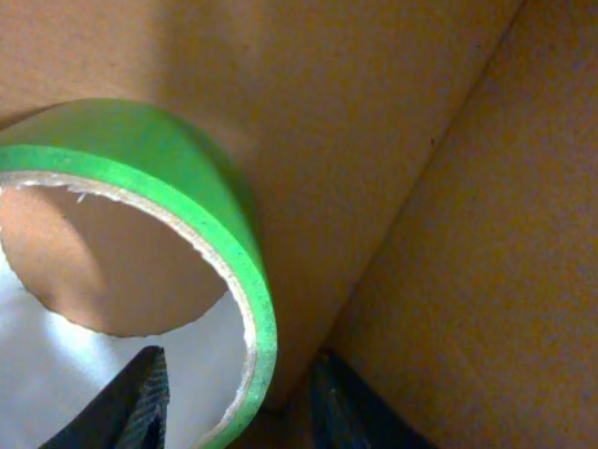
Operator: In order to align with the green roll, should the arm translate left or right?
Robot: Left!
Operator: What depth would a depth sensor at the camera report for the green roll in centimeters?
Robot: Close to 6.4 centimetres.
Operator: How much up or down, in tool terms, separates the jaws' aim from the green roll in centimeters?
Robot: Should be 5.3 centimetres up.
